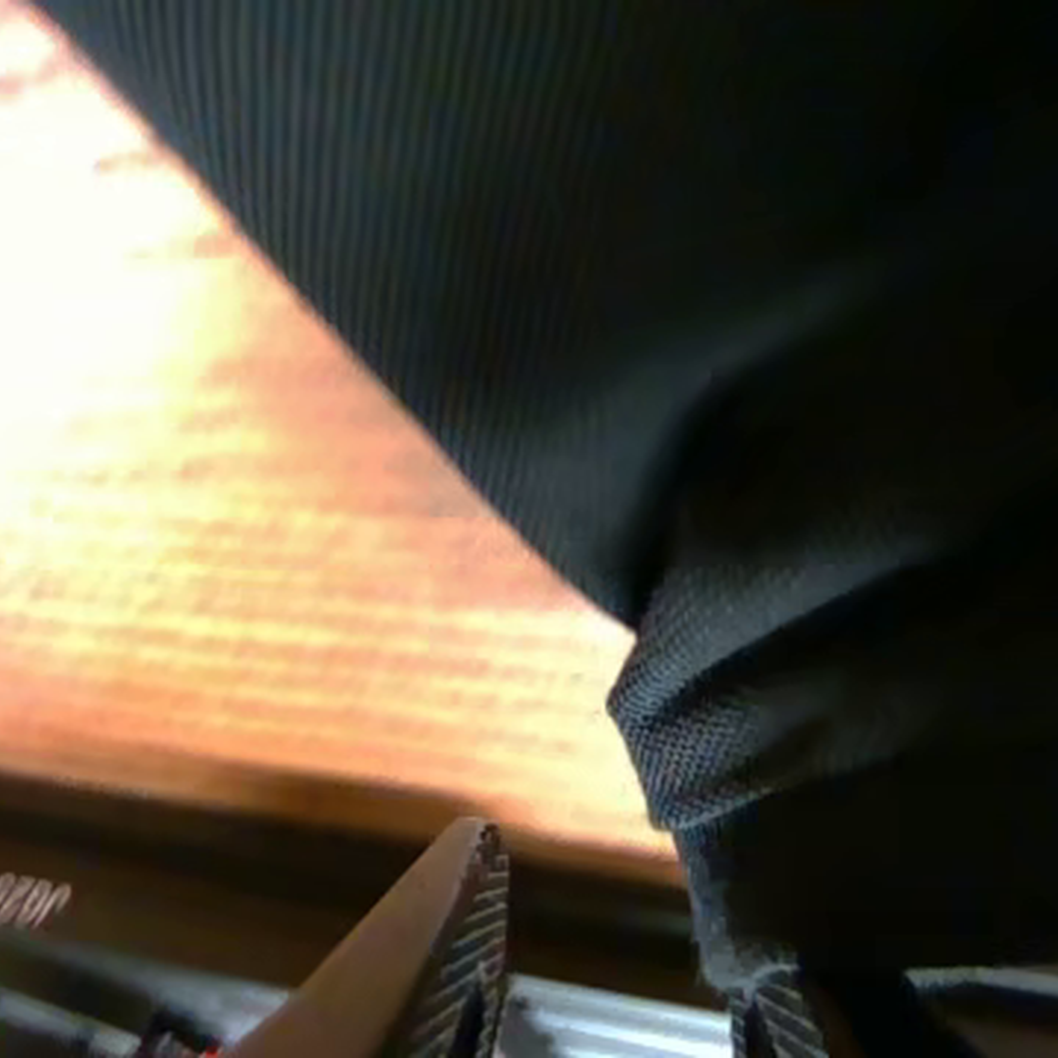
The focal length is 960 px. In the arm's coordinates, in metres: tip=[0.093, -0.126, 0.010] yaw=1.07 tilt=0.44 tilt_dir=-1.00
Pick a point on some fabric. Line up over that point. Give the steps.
Fabric: pixel (965, 333)
Going straight down, the gripper lands at: (658, 683)
Gap right in the picture ≈ 0.020 m
Gap up in the picture ≈ 0.054 m
Picture right, in the arm's axes = (cos(yaw), sin(yaw)) = (cos(1.07), sin(1.07)) = (0.480, 0.877)
Picture up, in the arm's axes = (-sin(yaw), cos(yaw)) = (-0.877, 0.480)
Move = gap right × picture right + gap up × picture up = 0.020 × (0.480, 0.877) + 0.054 × (-0.877, 0.480) = (-0.038, 0.043) m
Goal = tip + move = (0.093, -0.126) + (-0.038, 0.043) = (0.055, -0.083) m
Distance to move = √((-0.038)² + 0.043²) = 0.057 m
Lined up before the move (within 0.02 m)? 0.057 ≥ 0.02, so no
